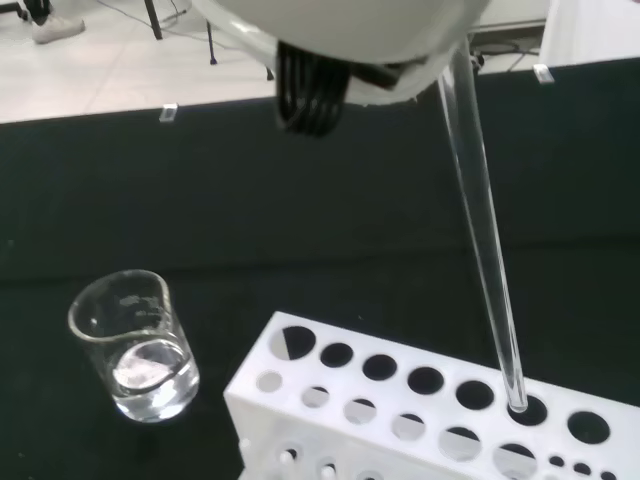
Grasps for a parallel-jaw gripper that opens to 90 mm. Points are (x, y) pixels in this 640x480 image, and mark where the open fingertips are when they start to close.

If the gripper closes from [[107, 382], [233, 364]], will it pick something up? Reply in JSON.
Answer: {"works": false, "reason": "finger_hits_object"}

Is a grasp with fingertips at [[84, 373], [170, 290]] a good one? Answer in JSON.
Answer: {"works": true}

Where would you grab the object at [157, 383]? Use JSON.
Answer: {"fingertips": [[69, 359], [189, 302]]}

